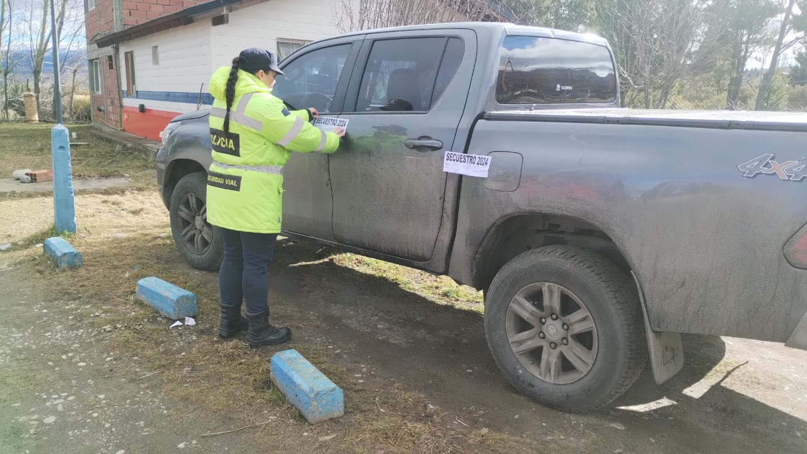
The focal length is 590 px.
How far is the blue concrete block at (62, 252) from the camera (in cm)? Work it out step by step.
Endpoints: (45, 239), (77, 267)
True size ≈ 39.0 cm
Size in the image = √((77 - 45)² + (267 - 239)²) = 43 px
Distance = focal length × true size / size in the image = 590 × 39.0 / 43 = 535.1 cm
